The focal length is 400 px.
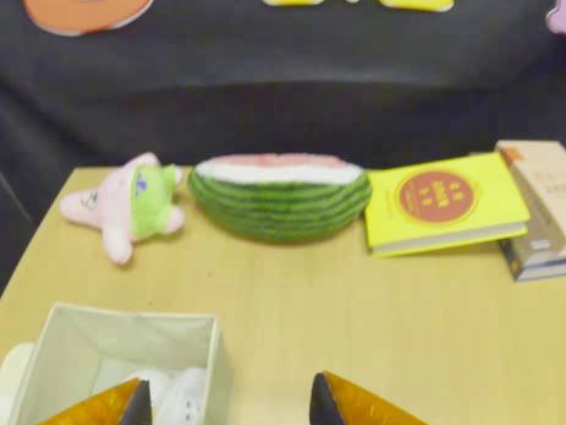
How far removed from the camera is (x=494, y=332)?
523 millimetres

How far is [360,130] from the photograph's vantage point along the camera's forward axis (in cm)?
84.5

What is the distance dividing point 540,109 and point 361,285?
0.660 metres

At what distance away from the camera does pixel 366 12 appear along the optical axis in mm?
660

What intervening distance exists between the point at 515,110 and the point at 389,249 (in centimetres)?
51.7

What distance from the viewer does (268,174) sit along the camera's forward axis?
60.0 cm

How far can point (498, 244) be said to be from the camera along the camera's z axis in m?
0.657

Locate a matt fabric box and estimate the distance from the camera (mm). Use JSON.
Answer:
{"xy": [99, 337], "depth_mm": 417}

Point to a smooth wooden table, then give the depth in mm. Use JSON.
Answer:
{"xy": [449, 357], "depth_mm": 499}

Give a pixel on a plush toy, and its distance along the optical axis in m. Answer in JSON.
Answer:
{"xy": [132, 202], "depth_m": 0.619}

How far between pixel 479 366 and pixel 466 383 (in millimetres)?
37

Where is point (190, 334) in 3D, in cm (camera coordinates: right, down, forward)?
(-9.5, 14.7, 39.4)

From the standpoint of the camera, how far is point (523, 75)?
71.8 centimetres

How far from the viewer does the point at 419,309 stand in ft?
1.854

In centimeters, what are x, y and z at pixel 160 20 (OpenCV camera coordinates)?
(-21.9, -43.0, 66.6)

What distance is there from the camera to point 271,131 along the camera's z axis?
854 mm

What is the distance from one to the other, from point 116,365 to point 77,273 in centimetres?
24.1

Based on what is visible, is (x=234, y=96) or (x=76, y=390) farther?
(x=234, y=96)

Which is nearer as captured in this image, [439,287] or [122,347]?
[122,347]

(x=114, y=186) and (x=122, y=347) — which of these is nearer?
(x=122, y=347)
